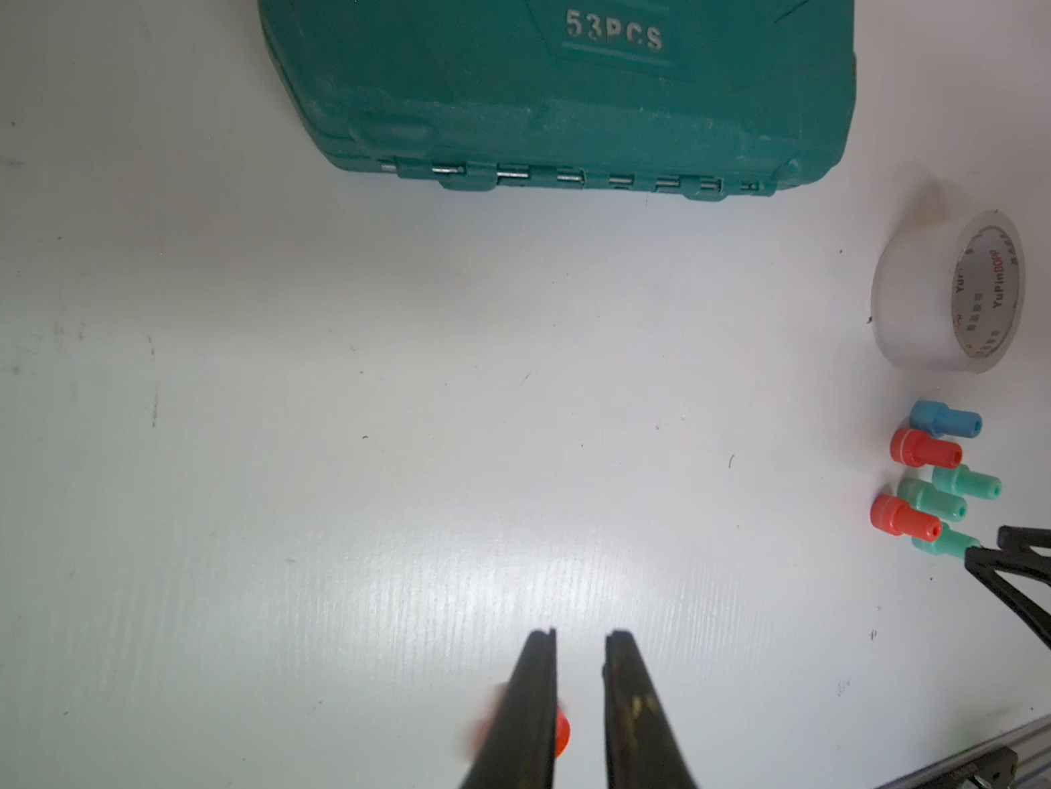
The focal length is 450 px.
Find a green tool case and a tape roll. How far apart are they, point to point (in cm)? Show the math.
Green tool case: at (697, 98), depth: about 17.8 cm
Tape roll: at (947, 297), depth: about 27.7 cm
Gap in the image plane: about 18.7 cm
Depth gap = 27.7 - 17.8 = 9.9 cm
Straight-line distance = sqrt(gap in the image plane^2 + depth gap^2) = sqrt(18.7^2 + 9.9^2) = 21.2 cm
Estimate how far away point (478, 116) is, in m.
0.148
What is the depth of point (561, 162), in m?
0.178
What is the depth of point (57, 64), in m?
0.143
